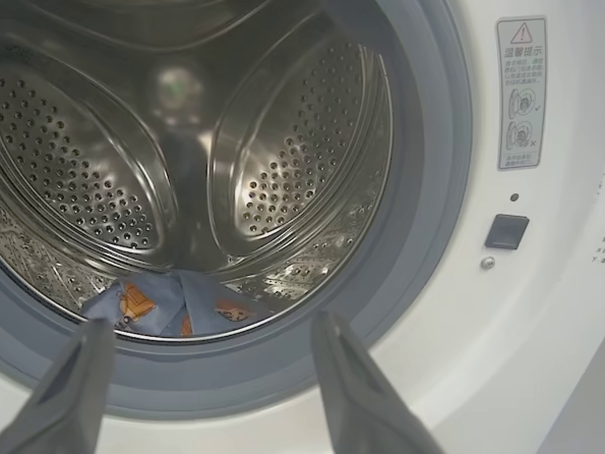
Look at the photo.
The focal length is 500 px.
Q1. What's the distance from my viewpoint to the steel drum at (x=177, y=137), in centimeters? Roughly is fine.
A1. 54

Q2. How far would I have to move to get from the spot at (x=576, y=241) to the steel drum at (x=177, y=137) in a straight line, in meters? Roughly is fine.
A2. 0.39

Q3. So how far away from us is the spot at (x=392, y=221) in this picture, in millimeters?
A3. 316

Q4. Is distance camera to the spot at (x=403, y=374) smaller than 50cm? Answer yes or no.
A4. Yes.

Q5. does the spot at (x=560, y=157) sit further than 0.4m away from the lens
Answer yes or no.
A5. No.

